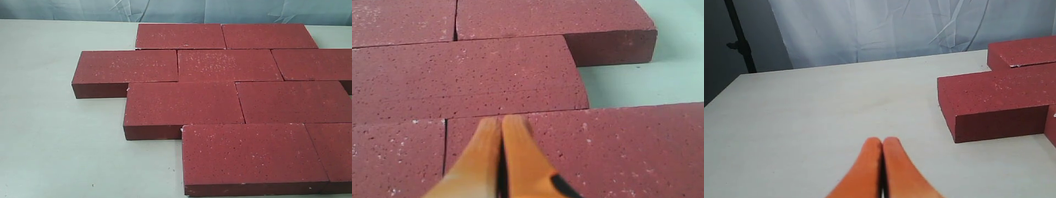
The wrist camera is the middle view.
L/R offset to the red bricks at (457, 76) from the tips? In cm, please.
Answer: Left 4.4 cm.
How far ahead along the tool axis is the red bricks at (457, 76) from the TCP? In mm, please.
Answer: 208 mm.
